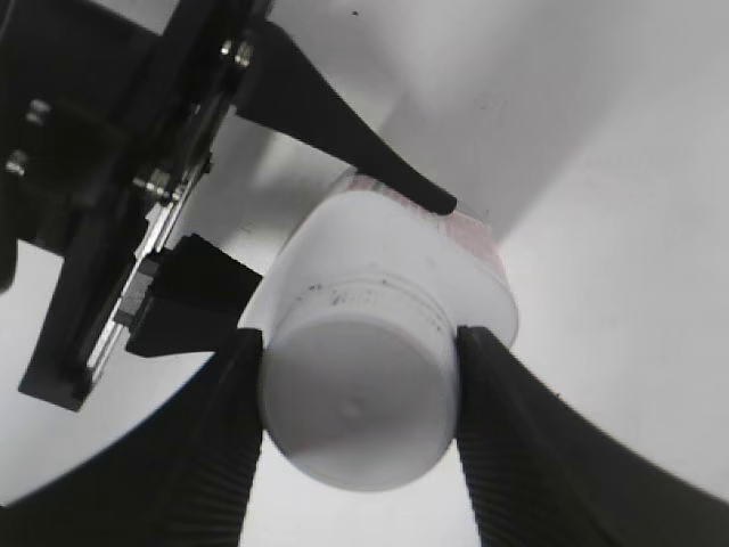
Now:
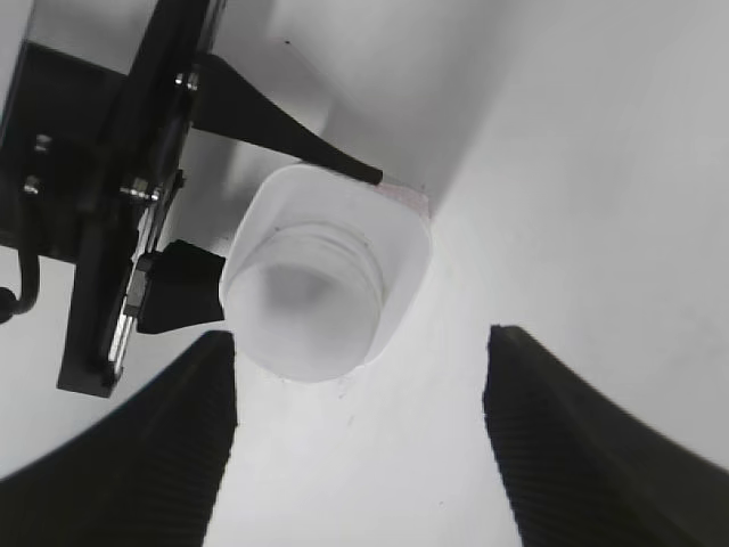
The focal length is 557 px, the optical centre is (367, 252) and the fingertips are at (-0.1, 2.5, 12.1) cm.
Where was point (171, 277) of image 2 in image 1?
[181, 293]
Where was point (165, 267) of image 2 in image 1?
[174, 276]
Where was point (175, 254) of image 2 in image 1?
[189, 258]
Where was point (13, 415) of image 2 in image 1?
out of view
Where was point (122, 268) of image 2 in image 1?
[121, 265]
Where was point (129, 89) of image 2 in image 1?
[160, 51]
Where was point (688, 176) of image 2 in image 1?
out of view
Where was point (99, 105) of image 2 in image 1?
[118, 67]
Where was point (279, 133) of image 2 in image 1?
[342, 136]
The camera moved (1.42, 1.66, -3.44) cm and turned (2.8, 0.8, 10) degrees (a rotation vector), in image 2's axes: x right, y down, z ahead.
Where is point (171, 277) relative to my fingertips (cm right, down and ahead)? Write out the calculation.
In image 1: (181, 293)
Lens distortion: small
Without the rotation = (181, 293) rotated by (-2.8, -0.8, -10) degrees = (184, 353)
Parallax in y = 353 - 277 = 76 px
Pixels from centre = 353 - 252 = 101 px
Depth = (focal length × move down - pixels from centre × move ahead) / parallax = (557 × 1.66 - 101 × (-3.44)) / 76 = (924.62 - (-347.44)) / 76 = 1272.06 / 76 = 16.7 cm
Right of the camera = (x - centre x) × depth / focal length = (171 - 367) × 16.7 / 557 = -5.9 cm
Down from the camera = (y - centre y) × depth / focal length = (277 - 252) × 16.7 / 557 = 0.7 cm
Offset = (right, down, depth) - fingertips = (-5.9, 0.7, 16.7) - (-0.1, 2.5, 12.1) = (-5.8, -1.8, 4.6) cm
If I closed now, would that point be between the fingertips? no
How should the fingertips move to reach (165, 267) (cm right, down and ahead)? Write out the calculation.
In image 1: (174, 276)
Lens distortion: small
Without the rotation = (174, 276) rotated by (-2.8, -0.8, -10) degrees = (174, 338)
Parallax in y = 338 - 267 = 71 px
Pixels from centre = 338 - 252 = 86 px
Depth = (focal length × move down - pixels from centre × move ahead) / parallax = (557 × 1.66 - 86 × (-3.44)) / 71 = (924.62 - (-295.84)) / 71 = 1220.46 / 71 = 17.2 cm
Right of the camera = (x - centre x) × depth / focal length = (165 - 367) × 17.2 / 557 = -6.2 cm
Down from the camera = (y - centre y) × depth / focal length = (267 - 252) × 17.2 / 557 = 0.5 cm
Offset = (right, down, depth) - fingertips = (-6.2, 0.5, 17.2) - (-0.1, 2.5, 12.1) = (-6.1, -2.0, 5.1) cm
If I closed now, would that point be between the fingertips? no
